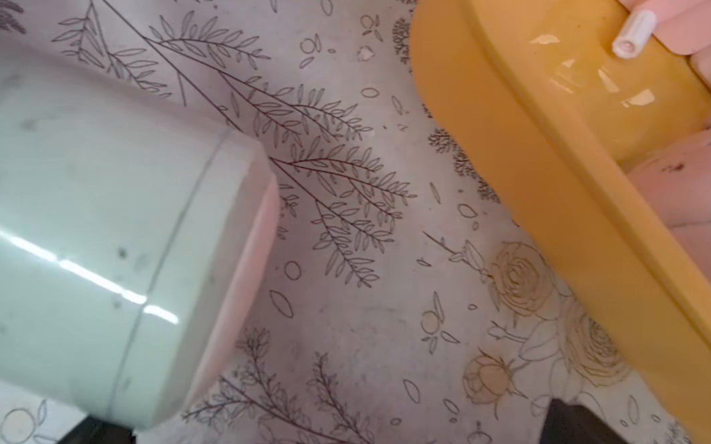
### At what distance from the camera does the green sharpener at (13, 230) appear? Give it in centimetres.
6.8cm

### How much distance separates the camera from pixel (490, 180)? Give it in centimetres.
17.3cm

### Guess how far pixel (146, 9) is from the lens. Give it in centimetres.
15.8cm

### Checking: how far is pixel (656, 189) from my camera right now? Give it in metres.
0.145m

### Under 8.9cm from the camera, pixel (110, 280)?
Yes

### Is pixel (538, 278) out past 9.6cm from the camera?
Yes

